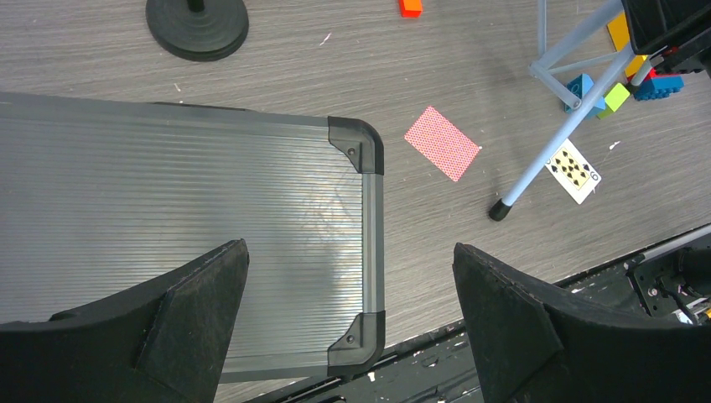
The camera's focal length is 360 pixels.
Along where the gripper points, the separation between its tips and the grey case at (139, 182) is 9.6 centimetres.
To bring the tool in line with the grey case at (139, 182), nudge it left.
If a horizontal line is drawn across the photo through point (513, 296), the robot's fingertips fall above it.
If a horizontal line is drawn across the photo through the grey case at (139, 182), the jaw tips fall below it.
